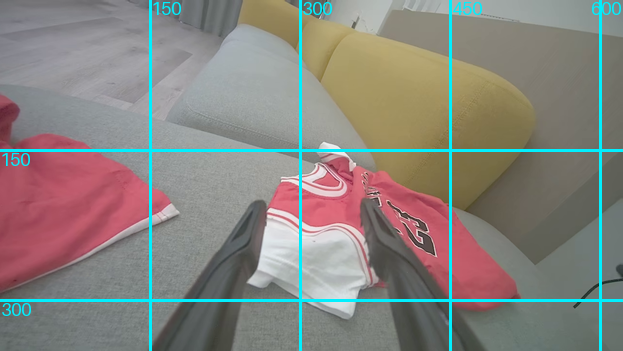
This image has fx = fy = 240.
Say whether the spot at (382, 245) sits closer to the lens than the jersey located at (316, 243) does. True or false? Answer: True.
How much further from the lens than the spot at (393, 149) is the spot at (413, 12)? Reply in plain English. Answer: by 61 cm
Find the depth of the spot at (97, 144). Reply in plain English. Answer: That's 25 cm.
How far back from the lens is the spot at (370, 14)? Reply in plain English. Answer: The depth is 182 cm.
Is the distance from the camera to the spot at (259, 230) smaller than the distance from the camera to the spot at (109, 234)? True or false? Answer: True.
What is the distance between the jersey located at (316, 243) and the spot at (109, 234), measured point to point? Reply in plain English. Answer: approx 16 cm
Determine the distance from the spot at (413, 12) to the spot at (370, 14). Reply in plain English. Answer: Around 60 cm, point to point.
